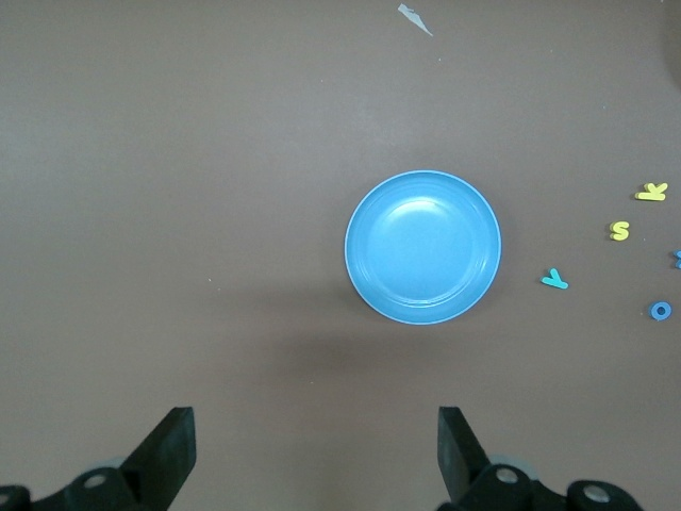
Query: Give me the depth of pixel (54, 149).
Result: 548 millimeters.
Query: Determine the distance from pixel (169, 276) to pixel (361, 35).
Result: 404 millimeters.
Query: Range to pixel (498, 334)?
Result: 560 millimeters.
Query: Guess how far pixel (195, 97) is from the lens.
Result: 530 millimeters.
Query: Tell me how far into the scene pixel (361, 35) sits, measured from the camera.
Result: 511 millimeters.
Query: What is the distance between the camera and pixel (48, 95)?
Result: 538 millimeters.
Query: Depth of pixel (84, 291) from the viewer?
Result: 577 millimeters.
